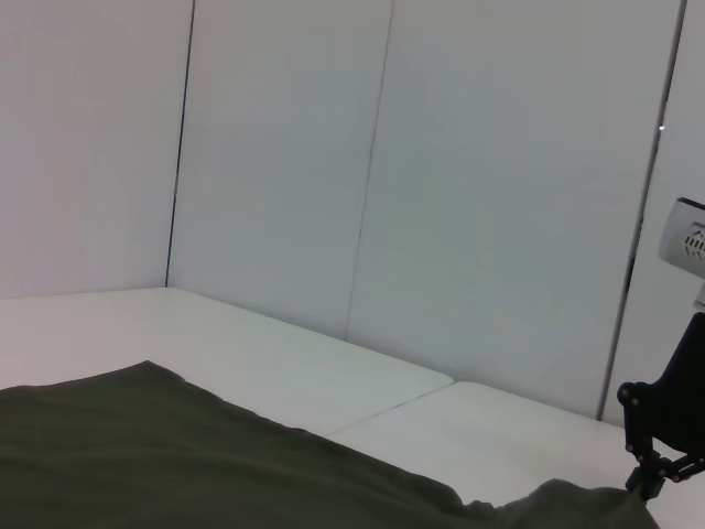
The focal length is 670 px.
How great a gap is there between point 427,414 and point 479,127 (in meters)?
0.371

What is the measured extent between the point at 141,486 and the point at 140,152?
0.708 metres

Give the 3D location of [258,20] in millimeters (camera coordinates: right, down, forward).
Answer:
(-134, -385, 1049)

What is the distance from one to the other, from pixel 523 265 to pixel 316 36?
18.04 inches

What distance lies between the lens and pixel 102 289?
1.068 metres

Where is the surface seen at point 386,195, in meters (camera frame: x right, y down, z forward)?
(0.057, -0.102, 0.935)

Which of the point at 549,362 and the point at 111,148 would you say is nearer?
the point at 549,362

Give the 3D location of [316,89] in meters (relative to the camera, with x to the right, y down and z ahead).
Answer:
(-0.042, -0.264, 0.996)

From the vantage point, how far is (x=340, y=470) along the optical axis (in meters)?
0.545

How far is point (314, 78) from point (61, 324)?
1.615 feet

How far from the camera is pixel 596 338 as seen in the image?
77.6 centimetres

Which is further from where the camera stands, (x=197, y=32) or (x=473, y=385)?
(x=197, y=32)

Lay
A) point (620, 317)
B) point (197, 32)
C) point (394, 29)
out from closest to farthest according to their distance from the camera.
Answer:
point (620, 317) < point (394, 29) < point (197, 32)

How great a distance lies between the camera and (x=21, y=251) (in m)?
0.943

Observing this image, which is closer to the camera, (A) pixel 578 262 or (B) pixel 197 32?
(A) pixel 578 262

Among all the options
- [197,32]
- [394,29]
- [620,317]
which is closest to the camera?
[620,317]

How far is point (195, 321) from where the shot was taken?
0.970 m

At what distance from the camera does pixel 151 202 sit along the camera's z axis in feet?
3.658

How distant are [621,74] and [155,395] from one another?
60.4 centimetres

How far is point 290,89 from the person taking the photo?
102.1 centimetres

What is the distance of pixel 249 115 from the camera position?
41.96 inches

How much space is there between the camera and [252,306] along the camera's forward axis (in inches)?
42.59

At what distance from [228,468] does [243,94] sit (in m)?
0.701
